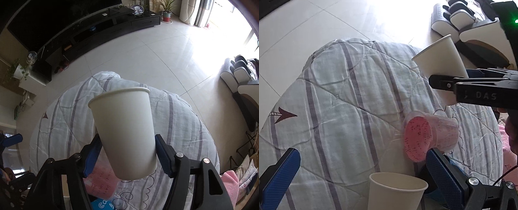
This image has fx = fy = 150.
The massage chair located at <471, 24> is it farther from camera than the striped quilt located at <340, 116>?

Yes

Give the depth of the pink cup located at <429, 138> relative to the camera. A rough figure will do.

7 inches

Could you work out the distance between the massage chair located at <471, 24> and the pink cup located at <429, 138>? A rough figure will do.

60 inches

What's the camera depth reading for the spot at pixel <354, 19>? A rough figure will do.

45 inches

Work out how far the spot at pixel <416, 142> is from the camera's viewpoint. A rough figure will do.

7 inches

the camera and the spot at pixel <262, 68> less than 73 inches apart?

Yes

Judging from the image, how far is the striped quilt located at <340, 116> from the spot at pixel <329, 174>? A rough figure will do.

3 inches

